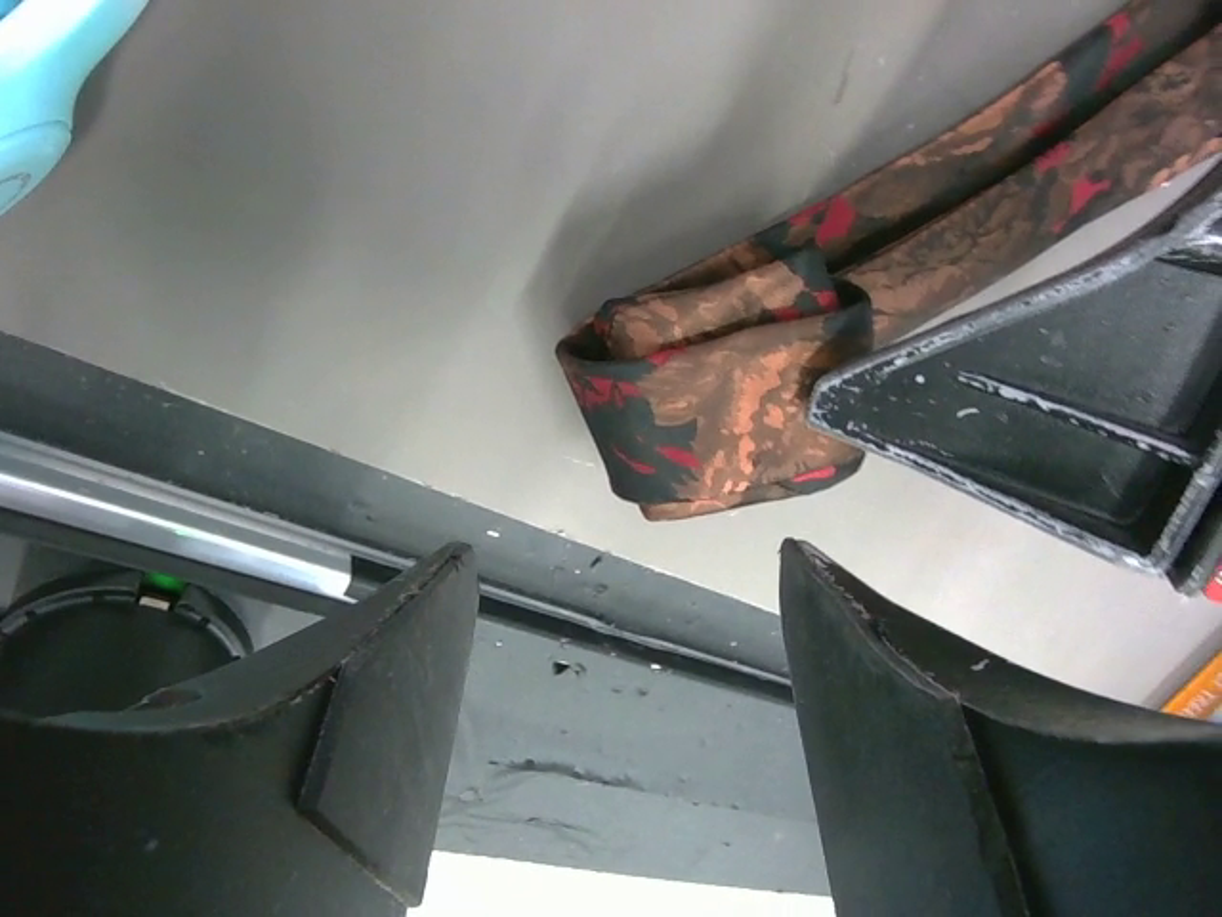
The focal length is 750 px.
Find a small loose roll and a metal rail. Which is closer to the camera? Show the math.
Small loose roll: pixel (716, 390), depth ≈ 19.0 cm
Metal rail: pixel (230, 514), depth ≈ 23.2 cm
Depths: 19.0 < 23.2
Closer: small loose roll
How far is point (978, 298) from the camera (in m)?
0.262
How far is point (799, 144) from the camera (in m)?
0.217
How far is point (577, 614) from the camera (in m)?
0.296
